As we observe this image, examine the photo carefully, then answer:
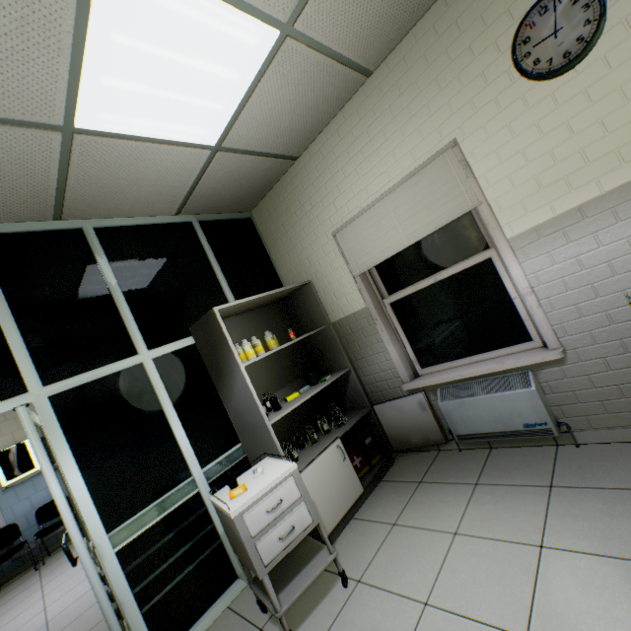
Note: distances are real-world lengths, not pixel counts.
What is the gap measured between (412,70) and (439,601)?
3.48m

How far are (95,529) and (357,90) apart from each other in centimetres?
383

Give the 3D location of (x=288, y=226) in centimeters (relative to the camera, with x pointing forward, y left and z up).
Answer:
(365, 31, 103)

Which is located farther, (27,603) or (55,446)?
(27,603)

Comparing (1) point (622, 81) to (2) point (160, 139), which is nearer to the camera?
(1) point (622, 81)

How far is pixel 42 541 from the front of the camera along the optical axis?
566cm

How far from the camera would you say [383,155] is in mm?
2719

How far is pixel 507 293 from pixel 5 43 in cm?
323

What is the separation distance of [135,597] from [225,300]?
7.89ft

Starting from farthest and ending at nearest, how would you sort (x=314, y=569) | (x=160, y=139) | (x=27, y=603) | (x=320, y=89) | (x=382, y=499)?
(x=27, y=603) > (x=382, y=499) > (x=320, y=89) > (x=160, y=139) > (x=314, y=569)

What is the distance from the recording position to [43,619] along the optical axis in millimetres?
3521

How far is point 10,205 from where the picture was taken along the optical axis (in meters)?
2.18

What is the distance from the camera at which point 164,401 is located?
2.61 meters

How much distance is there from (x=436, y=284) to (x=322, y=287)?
1.23 meters

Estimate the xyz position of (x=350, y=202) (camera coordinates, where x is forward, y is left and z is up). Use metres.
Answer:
(3.04, -0.34, 1.09)

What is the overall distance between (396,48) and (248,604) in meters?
4.32

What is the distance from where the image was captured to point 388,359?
325cm

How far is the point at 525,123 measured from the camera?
6.76 ft

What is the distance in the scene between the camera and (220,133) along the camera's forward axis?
243 cm

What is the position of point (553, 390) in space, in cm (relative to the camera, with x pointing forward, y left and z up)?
(238, -179, -57)

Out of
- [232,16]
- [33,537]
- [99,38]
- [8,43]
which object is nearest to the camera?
[8,43]

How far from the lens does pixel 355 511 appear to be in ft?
9.13

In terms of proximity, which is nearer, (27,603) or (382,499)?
(382,499)
